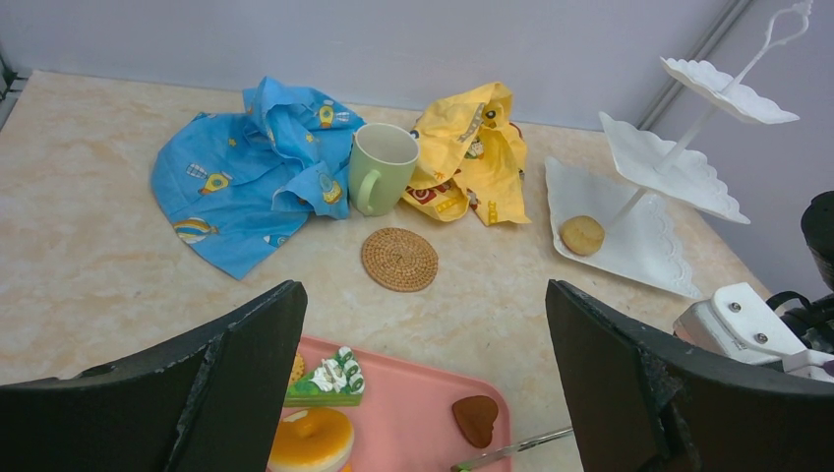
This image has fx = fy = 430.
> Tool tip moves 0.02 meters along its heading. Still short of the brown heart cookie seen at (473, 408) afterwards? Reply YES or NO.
YES
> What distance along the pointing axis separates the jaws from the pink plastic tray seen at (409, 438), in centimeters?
It's 2.9 centimeters.
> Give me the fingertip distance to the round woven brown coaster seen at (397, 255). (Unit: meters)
About 0.387 meters from the round woven brown coaster seen at (397, 255).
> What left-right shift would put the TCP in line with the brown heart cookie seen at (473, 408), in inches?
It comes to 1.9 inches right.
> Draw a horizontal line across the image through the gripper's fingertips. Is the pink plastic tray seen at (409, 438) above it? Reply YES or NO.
NO.
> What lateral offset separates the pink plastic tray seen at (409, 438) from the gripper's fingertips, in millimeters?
My estimate is 13 millimeters left.
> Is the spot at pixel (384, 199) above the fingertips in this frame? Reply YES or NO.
YES.
